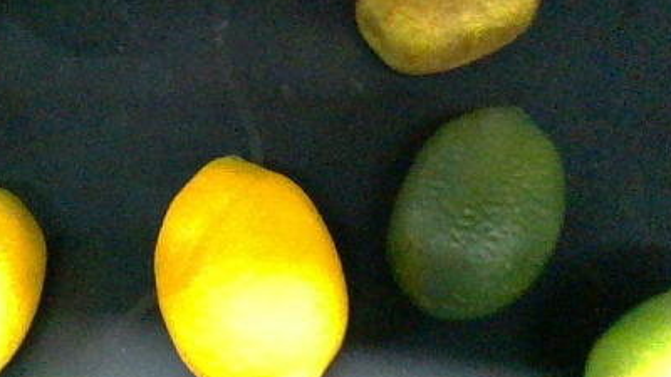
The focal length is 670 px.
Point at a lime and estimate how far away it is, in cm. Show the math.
Location: (478, 210)
Opposite edges: (426, 311), (531, 120)
Span in the image = sqrt((531 - 426)^2 + (311 - 120)^2) = 218 px
Physical span: about 7.6 cm
Depth = focal length * physical span / span in the image = 670 * 7.6 / 218 = 23.4 cm
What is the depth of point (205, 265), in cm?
20.9
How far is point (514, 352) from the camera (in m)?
0.24
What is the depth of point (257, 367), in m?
0.20
